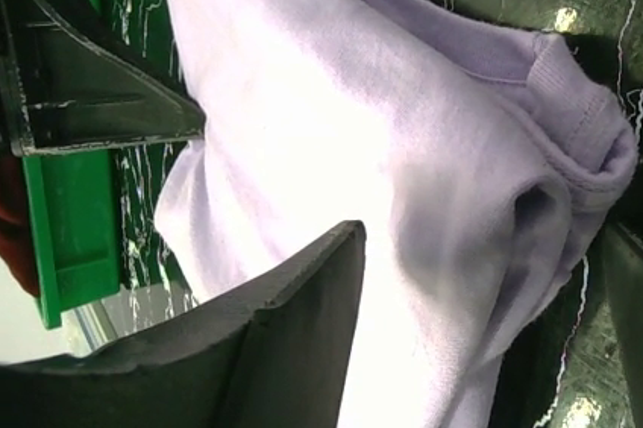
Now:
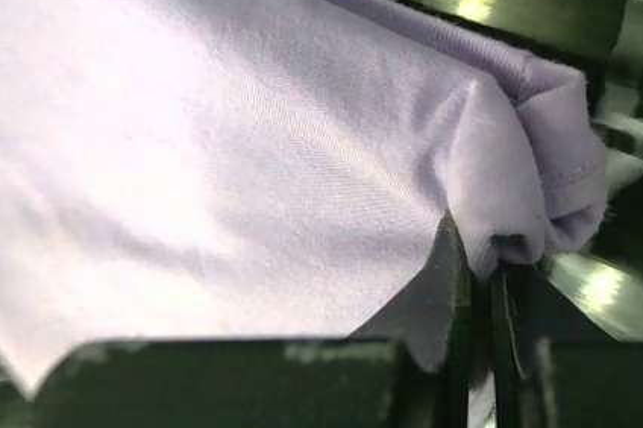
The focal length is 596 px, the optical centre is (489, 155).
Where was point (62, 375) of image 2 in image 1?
on the gripper
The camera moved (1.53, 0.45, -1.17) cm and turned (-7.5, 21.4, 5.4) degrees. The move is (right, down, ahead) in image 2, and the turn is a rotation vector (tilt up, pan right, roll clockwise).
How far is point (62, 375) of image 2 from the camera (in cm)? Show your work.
Same point in image 1: it moves with the camera, so can't triangulate
Depth ~ 3.4 cm
